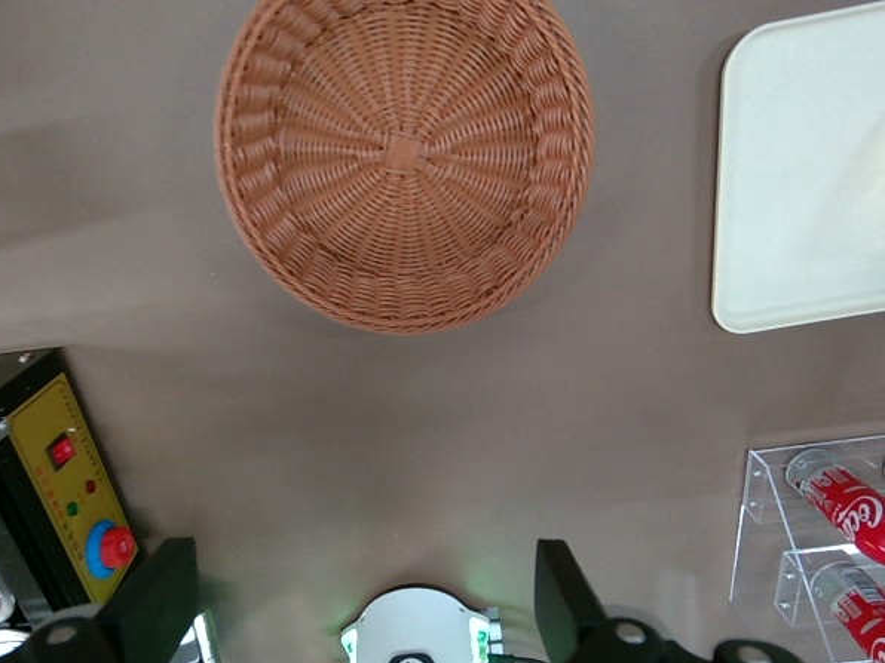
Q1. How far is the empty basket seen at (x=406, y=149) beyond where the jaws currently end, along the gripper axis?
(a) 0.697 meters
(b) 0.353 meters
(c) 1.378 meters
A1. b

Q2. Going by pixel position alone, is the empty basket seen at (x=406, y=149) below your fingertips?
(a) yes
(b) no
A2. b

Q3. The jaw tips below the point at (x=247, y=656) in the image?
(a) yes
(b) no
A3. b

